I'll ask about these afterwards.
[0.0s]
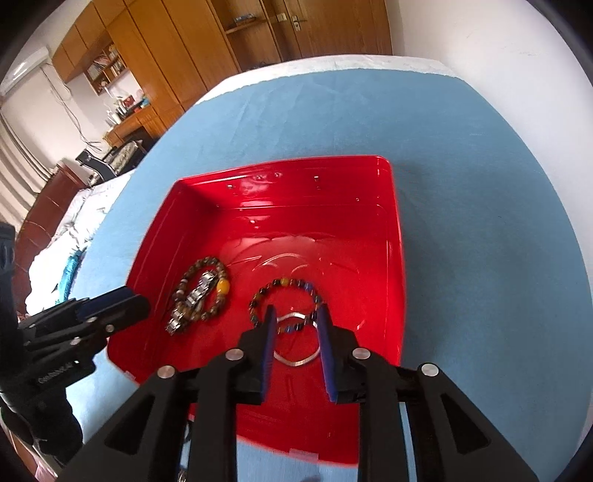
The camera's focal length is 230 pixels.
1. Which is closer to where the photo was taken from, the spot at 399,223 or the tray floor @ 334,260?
the spot at 399,223
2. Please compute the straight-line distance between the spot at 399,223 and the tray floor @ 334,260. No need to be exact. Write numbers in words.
eight centimetres
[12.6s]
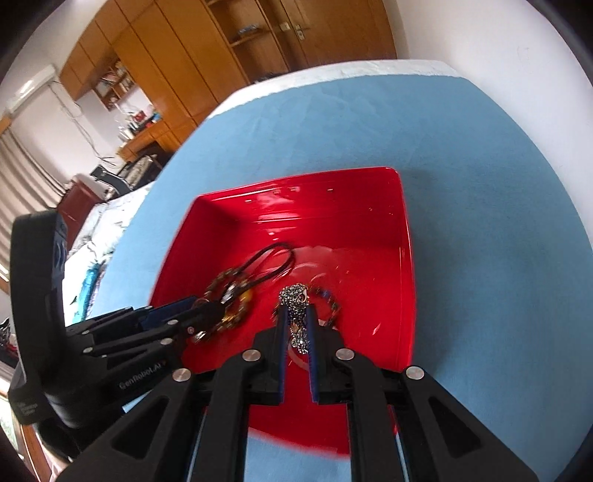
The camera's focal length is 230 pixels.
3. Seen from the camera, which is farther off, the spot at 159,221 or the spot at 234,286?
the spot at 159,221
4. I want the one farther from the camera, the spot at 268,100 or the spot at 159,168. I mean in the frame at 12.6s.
the spot at 159,168
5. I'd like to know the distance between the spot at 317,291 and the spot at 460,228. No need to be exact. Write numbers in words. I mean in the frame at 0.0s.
sixteen centimetres
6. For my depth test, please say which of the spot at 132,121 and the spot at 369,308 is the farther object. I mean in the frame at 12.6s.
the spot at 132,121
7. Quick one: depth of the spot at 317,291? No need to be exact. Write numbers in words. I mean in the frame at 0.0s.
twenty centimetres
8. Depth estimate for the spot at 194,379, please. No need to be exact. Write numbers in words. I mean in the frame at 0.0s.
six centimetres
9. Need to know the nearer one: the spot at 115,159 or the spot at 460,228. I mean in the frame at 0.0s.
the spot at 460,228
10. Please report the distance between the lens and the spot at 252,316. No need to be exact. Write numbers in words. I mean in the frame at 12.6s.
twenty-three centimetres
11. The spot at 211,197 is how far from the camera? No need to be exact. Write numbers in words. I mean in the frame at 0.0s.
twenty-seven centimetres
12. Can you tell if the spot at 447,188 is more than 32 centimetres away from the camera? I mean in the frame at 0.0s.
no
